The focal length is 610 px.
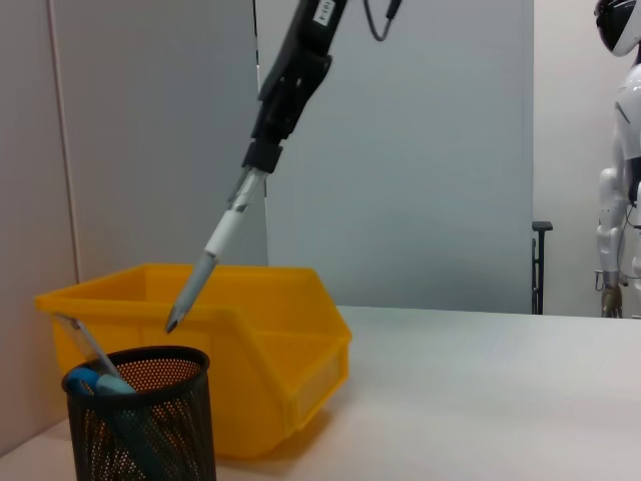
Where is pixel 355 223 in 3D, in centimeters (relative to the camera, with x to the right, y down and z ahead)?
(6.4, -2.9, 92.6)

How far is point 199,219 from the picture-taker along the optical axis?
0.761 m

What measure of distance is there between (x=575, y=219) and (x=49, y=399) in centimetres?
237.0

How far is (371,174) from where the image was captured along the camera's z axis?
0.909 meters

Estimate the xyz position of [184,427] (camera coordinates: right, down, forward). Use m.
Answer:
(-0.071, 0.102, 0.337)

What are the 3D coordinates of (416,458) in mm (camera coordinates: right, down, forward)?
(75, 158, 450)

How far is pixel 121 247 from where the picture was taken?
0.623 meters

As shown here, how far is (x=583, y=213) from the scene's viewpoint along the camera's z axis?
2483 mm

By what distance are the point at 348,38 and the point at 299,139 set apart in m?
0.159

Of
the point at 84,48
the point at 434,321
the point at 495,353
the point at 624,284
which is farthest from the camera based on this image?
the point at 624,284

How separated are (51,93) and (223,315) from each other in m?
0.266

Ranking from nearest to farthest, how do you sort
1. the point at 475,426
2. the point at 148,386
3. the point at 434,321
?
1. the point at 148,386
2. the point at 475,426
3. the point at 434,321

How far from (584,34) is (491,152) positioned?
72.10 inches

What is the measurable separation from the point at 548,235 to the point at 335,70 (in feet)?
6.412

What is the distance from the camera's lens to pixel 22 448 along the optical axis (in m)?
0.500

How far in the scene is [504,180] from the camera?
88.8 cm

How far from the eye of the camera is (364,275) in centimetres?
93.7

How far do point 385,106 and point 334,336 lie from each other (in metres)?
0.453

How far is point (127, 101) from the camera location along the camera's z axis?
62.9 centimetres

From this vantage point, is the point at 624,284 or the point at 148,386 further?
the point at 624,284

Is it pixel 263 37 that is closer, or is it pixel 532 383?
pixel 532 383

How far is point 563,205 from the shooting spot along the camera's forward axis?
99.52 inches
